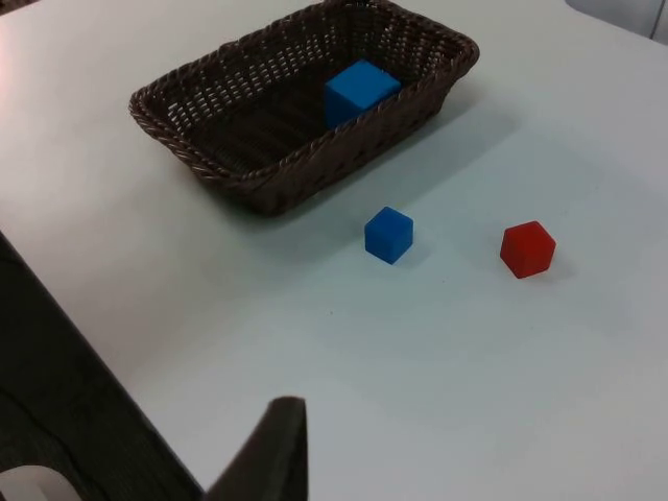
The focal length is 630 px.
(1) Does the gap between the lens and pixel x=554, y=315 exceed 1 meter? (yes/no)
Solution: No.
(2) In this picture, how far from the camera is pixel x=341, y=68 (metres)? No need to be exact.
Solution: 0.69 meters.
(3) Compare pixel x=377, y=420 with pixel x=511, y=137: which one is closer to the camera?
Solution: Pixel x=377, y=420.
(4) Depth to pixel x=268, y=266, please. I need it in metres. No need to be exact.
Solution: 0.52 meters.
